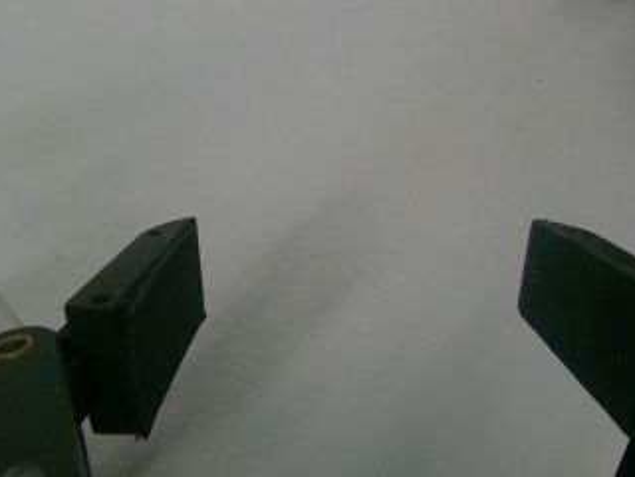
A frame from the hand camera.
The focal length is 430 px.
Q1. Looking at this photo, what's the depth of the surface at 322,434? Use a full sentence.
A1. The distance from the camera to the surface at 322,434 is 13.6 cm.

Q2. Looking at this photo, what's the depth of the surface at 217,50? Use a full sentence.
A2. The distance from the camera to the surface at 217,50 is 18.0 cm.

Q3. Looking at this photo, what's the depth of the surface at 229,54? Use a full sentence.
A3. The distance from the camera to the surface at 229,54 is 18.1 cm.

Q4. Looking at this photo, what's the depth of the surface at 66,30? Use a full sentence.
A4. The distance from the camera to the surface at 66,30 is 16.7 cm.

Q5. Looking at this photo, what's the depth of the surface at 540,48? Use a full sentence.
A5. The distance from the camera to the surface at 540,48 is 23.4 cm.

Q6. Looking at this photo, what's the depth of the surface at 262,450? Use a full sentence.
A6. The distance from the camera to the surface at 262,450 is 13.0 cm.

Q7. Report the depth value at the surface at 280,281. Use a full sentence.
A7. In this image, the depth of the surface at 280,281 is roughly 15.0 cm.

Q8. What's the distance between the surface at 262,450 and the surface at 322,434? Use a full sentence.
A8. The distance of the surface at 262,450 from the surface at 322,434 is about 1.9 cm.

